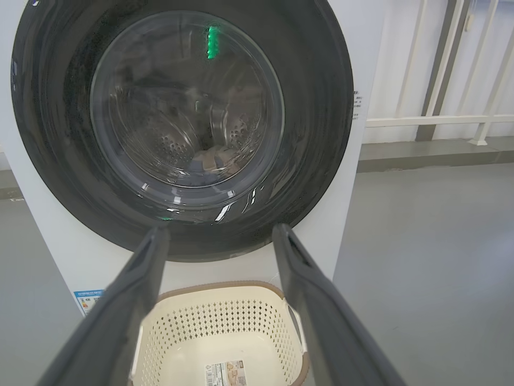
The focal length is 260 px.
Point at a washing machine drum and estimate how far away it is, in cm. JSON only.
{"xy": [182, 97], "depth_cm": 39.9}
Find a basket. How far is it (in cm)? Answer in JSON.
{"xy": [220, 335], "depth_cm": 54.9}
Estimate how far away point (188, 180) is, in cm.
45.5
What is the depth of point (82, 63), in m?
0.328
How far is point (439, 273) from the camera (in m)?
0.669
